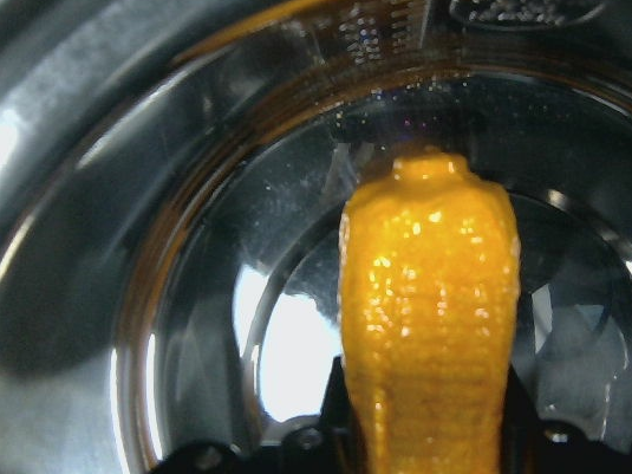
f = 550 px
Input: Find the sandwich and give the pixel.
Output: no sandwich in view
